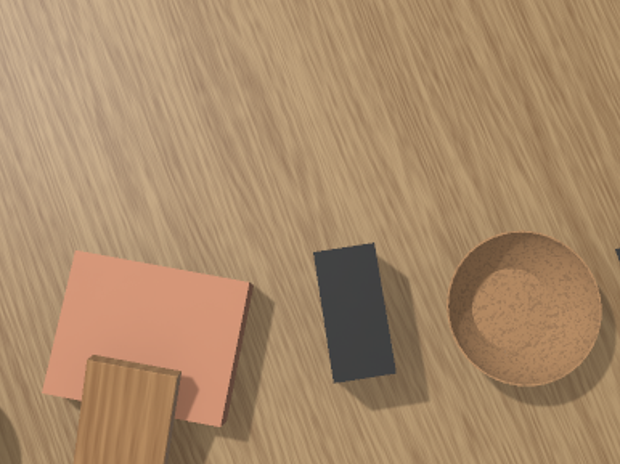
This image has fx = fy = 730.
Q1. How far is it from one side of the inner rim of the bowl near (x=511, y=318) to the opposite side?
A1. ~8.4 centimetres.

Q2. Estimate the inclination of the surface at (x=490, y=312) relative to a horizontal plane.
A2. ~0°.

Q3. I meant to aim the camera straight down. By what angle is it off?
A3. ~8°.

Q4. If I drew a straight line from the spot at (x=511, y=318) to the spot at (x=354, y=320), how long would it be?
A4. ~10.0 centimetres.

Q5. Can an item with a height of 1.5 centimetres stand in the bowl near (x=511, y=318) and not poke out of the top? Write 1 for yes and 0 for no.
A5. 1

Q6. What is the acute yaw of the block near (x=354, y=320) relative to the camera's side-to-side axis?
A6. ~81°.

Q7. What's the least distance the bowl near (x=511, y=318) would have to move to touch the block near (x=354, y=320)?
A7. ~3.4 centimetres.

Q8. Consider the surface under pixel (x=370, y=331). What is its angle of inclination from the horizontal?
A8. ~0°.

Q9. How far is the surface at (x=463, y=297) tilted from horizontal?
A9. ~50°.

